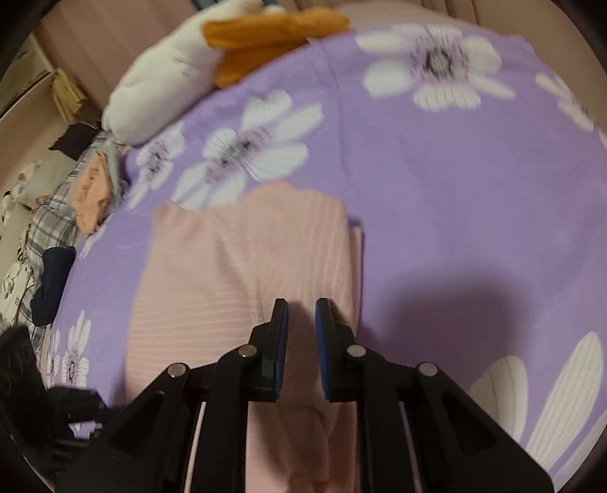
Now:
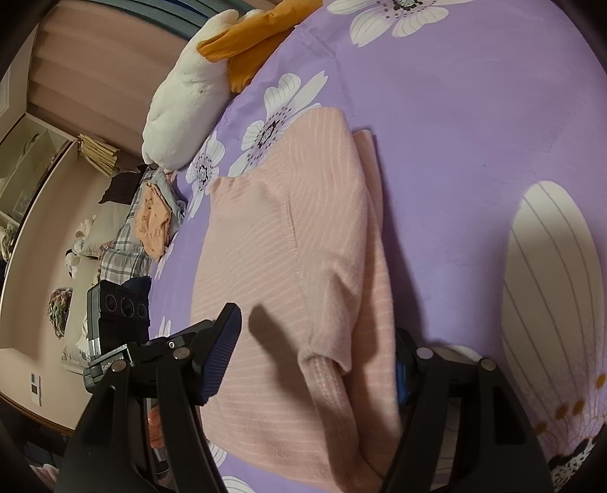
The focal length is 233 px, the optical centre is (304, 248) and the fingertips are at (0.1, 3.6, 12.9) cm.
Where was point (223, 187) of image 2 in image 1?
[172, 220]
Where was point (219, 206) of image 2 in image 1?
[165, 243]
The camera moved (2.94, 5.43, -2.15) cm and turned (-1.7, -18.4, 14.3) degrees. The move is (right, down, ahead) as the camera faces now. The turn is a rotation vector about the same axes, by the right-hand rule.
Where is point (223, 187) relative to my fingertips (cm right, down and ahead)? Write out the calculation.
Match in image 1: (172, 220)
Lens distortion: too large to triangulate
Depth by eye ≈ 23.0 cm
Right of the camera ≈ -8.6 cm
Down from the camera ≈ -6.4 cm
Offset = (right, down, depth) − fingertips = (-8.6, -6.4, 23.0) − (0.1, 3.6, 12.9) = (-8.7, -10.0, 10.1) cm
Between the fingers? no
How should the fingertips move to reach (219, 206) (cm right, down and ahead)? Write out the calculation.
Match in image 1: (165, 243)
Lens distortion: too large to triangulate
Depth by eye ≈ 22.2 cm
Right of the camera ≈ -8.6 cm
Down from the camera ≈ -4.2 cm
Offset = (right, down, depth) − fingertips = (-8.6, -4.2, 22.2) − (0.1, 3.6, 12.9) = (-8.7, -7.8, 9.3) cm
Between the fingers? no
